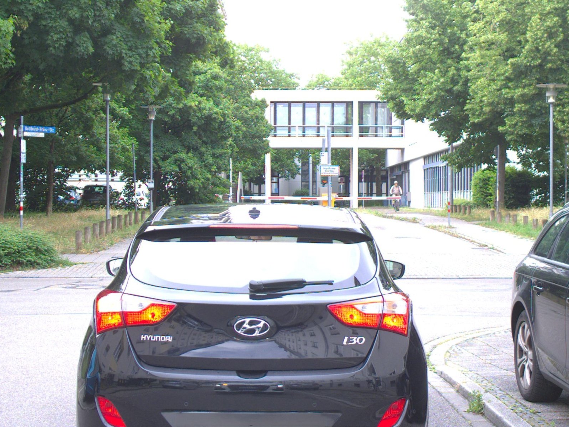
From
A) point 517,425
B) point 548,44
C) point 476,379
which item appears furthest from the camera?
point 548,44

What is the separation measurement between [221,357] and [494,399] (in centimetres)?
369

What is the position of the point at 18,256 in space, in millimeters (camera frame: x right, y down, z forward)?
(-5341, 862, 24410)

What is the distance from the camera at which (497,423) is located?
825 centimetres

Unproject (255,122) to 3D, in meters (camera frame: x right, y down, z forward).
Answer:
(-1.51, -4.78, 64.51)

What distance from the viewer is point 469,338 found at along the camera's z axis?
44.3ft

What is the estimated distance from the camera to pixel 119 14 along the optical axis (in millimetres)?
28924

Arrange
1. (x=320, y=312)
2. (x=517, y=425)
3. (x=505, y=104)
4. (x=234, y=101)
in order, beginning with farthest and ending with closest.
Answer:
(x=234, y=101)
(x=505, y=104)
(x=517, y=425)
(x=320, y=312)

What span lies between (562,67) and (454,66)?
6.73 metres

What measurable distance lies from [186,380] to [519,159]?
1904 inches

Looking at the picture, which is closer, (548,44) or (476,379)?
(476,379)

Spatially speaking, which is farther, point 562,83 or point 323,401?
point 562,83

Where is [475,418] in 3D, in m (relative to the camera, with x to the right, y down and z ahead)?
(1.32, 1.40, 8.44)

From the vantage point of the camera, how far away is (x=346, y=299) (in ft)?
19.0

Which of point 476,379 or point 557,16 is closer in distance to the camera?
point 476,379

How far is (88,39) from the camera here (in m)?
28.6

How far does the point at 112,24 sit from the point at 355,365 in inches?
958

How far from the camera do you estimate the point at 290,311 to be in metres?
5.70

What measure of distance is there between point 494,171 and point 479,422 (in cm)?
5233

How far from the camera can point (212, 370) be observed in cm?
558

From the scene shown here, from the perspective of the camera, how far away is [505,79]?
43.0 metres

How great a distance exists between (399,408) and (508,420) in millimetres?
2505

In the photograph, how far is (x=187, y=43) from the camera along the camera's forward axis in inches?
1415
